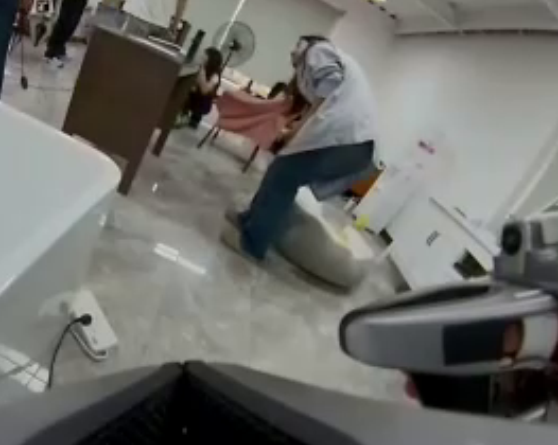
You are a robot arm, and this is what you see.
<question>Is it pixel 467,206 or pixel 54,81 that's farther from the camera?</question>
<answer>pixel 467,206</answer>
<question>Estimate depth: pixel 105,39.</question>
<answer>1.16 metres</answer>
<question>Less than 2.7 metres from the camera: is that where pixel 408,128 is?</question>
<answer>nope</answer>
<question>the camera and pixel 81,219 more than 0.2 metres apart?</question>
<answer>yep</answer>
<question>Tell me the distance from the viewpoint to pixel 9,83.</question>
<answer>1.78 metres</answer>
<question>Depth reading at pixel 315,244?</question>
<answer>1.98 metres</answer>
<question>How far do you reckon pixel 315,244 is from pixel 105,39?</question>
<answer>1.60 metres</answer>
